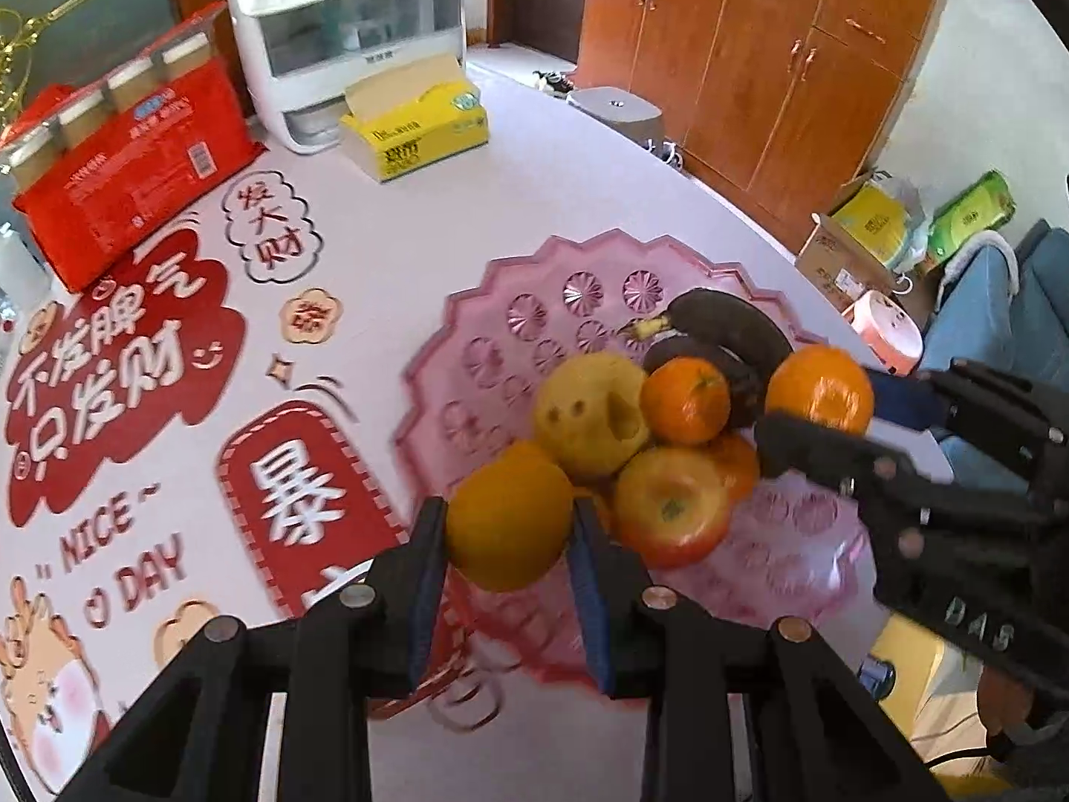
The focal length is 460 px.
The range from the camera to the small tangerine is 0.204 metres.
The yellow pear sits 0.224 metres from the camera.
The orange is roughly 0.035 metres across.
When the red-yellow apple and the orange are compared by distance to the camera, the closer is the orange.
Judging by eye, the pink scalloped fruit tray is 0.287 metres from the camera.
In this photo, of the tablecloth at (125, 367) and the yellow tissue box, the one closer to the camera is the tablecloth.
